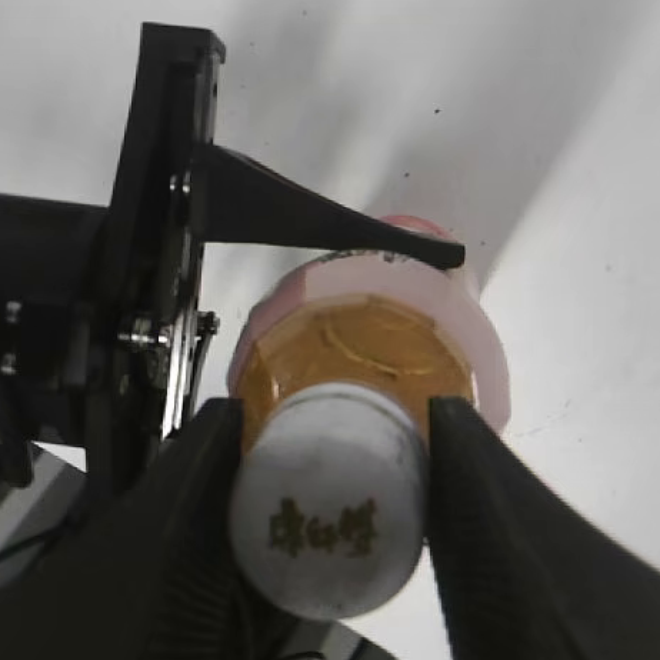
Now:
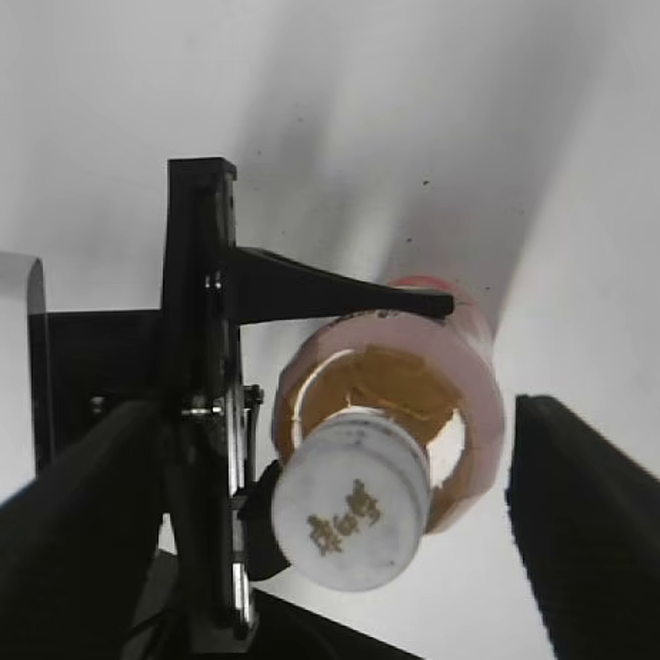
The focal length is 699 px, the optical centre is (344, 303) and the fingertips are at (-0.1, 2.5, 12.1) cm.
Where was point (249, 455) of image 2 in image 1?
[191, 390]
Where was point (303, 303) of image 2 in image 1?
[288, 228]
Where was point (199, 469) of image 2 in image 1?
[130, 401]
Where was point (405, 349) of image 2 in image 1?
[412, 305]
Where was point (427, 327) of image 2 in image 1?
[437, 281]
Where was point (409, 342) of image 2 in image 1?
[417, 296]
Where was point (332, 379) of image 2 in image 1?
[318, 329]
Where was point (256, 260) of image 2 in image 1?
[237, 166]
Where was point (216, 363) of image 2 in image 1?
[169, 282]
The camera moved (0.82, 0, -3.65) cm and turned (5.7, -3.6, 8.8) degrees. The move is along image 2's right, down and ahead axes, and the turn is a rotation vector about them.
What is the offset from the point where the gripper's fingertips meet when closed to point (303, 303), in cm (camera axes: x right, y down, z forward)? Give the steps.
In image 1: (288, 228)
Lens distortion: small
With the camera's turn undone = (288, 228) rotated by (-5.7, 3.6, -8.8) degrees = (327, 304)
Shift in x = 327 - 303 = 24 px
Pixels from centre = 327 - 344 = -17 px
Depth = (focal length · move right - pixels from centre · move ahead) / shift = (699 · 0.82 - (-17) · (-3.65)) / 24 = (573.18 - 62.05) / 24 = 511.13 / 24 = 21.3 cm
Right of the camera = (x - centre x) · depth / focal length = (303 - 344) · 21.3 / 699 = -1.2 cm
Down from the camera = (y - centre y) · depth / focal length = (303 - 303) · 21.3 / 699 = 0.0 cm
Offset = (right, down, depth) - fingertips = (-1.2, 0.0, 21.3) - (-0.1, 2.5, 12.1) = (-1.1, -2.5, 9.2) cm
Between the fingers? no
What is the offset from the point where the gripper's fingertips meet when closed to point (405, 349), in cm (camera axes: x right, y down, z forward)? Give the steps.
In image 1: (412, 305)
Lens distortion: small
With the camera's turn undone = (412, 305) rotated by (-5.7, 3.6, -8.8) degrees = (462, 361)
Shift in x = 462 - 405 = 57 px
Pixels from centre = 462 - 344 = 118 px
Depth = (focal length · move right - pixels from centre · move ahead) / shift = (699 · 0.82 - 118 · (-3.65)) / 57 = (573.18 - (-430.7)) / 57 = 1003.88 / 57 = 17.6 cm
Right of the camera = (x - centre x) · depth / focal length = (405 - 344) · 17.6 / 699 = 1.5 cm
Down from the camera = (y - centre y) · depth / focal length = (349 - 303) · 17.6 / 699 = 1.2 cm
Offset = (right, down, depth) - fingertips = (1.5, 1.2, 17.6) - (-0.1, 2.5, 12.1) = (1.6, -1.3, 5.5) cm
Between the fingers? no
